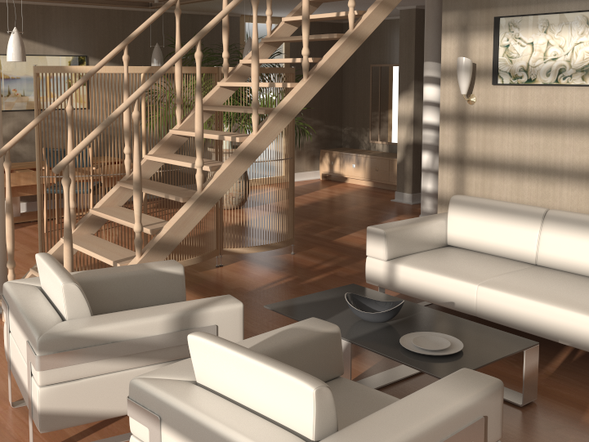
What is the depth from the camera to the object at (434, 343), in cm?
342.3
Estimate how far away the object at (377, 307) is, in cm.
378.5
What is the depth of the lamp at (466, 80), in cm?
536.8
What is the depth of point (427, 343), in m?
3.413
